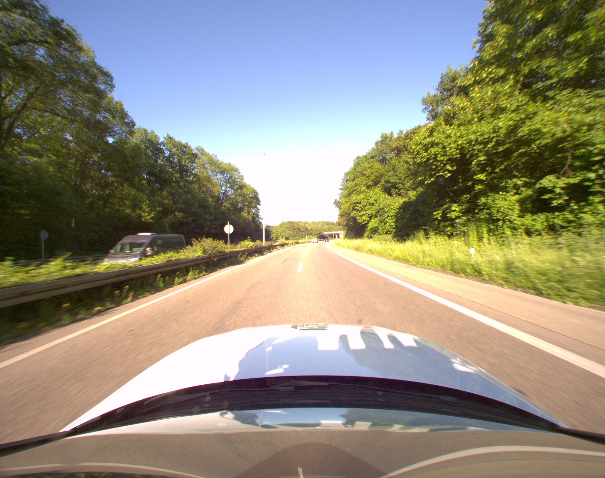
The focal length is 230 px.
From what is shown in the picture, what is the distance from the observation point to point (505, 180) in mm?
12023

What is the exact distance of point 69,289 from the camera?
4.70m

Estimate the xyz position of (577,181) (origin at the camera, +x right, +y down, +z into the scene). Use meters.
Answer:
(10.57, -2.17, 8.85)

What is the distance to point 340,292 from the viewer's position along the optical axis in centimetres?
649

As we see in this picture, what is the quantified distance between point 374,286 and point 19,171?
2663 cm

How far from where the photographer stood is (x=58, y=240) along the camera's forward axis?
2093 centimetres

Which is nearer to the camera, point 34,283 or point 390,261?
point 34,283

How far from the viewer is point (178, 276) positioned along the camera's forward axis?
849 centimetres

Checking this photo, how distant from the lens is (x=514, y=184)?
1231 cm

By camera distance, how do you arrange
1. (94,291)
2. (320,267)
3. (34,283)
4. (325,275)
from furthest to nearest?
1. (320,267)
2. (325,275)
3. (94,291)
4. (34,283)

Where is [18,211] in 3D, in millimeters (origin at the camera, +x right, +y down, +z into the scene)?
(-21240, -1913, 16684)

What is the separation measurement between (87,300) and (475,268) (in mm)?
12081

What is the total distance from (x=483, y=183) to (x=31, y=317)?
18.4m

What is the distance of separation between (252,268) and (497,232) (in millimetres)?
13620

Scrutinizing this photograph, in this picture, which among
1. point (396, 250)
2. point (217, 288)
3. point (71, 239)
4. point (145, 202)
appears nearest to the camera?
point (217, 288)

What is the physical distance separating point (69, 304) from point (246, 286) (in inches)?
158

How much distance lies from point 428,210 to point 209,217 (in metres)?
40.0

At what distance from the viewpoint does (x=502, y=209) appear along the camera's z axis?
38.2 ft

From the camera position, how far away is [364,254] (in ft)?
73.5

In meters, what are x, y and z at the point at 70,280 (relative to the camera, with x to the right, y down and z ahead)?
(-4.92, 0.88, 4.71)

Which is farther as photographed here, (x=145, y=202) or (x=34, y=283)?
(x=145, y=202)

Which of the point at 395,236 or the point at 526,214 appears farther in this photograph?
the point at 395,236

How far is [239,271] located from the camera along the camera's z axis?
11125 millimetres
